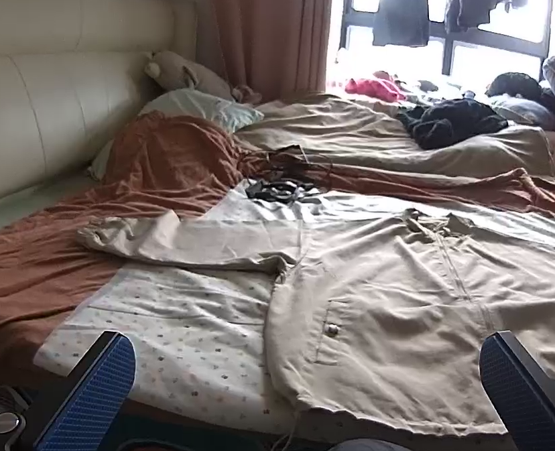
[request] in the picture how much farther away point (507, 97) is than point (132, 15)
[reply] 1.8ft
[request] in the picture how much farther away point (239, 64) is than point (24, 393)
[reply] 4.7ft
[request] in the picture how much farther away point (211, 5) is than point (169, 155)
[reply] 2.1ft
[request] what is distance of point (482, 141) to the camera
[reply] 4.6ft
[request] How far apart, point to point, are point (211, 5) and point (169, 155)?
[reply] 3.6ft
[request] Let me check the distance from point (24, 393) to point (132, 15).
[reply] 4.8ft
